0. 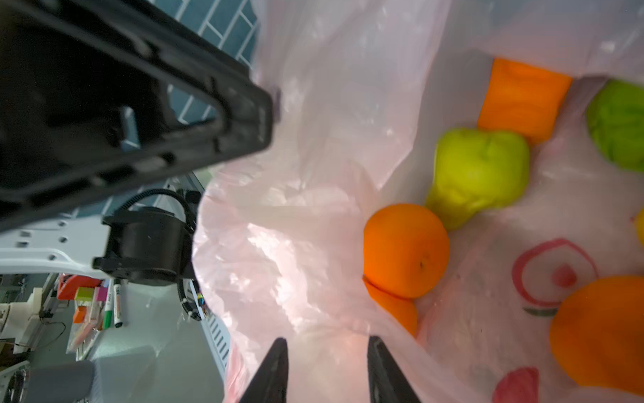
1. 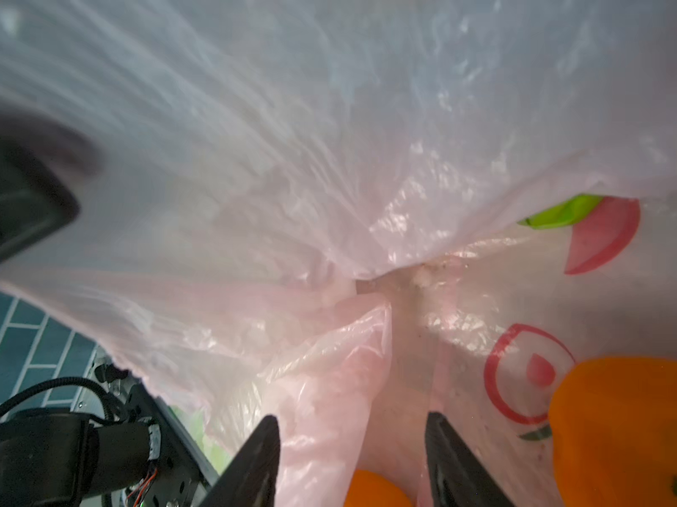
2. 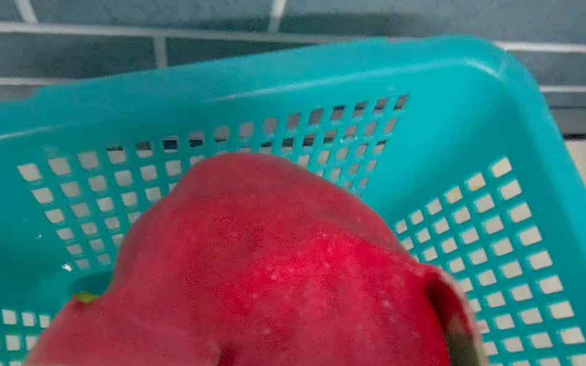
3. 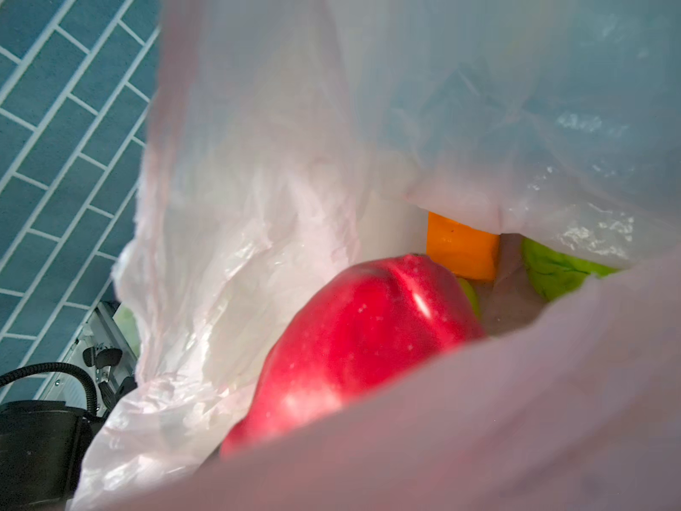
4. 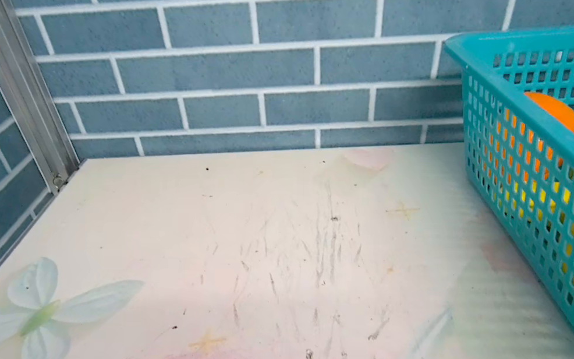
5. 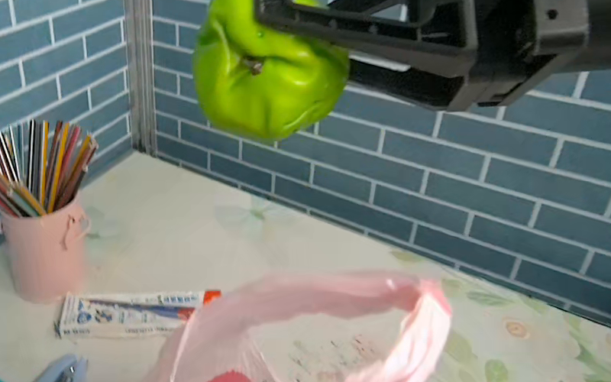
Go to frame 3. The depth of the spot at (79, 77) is 471 mm.
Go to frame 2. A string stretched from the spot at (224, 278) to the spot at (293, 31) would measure 203 mm.
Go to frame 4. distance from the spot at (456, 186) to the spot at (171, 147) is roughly 333 mm
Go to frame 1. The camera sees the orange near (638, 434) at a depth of 96 mm.
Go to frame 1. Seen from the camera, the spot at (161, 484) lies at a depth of 305 mm.
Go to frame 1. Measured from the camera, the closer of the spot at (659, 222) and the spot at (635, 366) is the spot at (635, 366).
